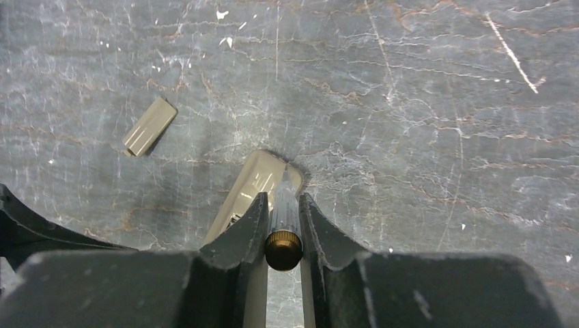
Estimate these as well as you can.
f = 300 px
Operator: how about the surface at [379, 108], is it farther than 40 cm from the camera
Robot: No
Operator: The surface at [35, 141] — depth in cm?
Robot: 30.2 cm.
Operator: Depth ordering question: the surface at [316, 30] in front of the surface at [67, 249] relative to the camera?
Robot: No
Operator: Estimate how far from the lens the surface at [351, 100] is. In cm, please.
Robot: Estimated at 23.8 cm.
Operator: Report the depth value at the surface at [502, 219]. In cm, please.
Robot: Estimated at 22.0 cm.
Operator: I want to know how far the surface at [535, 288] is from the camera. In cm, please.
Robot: Maybe 3.2 cm.
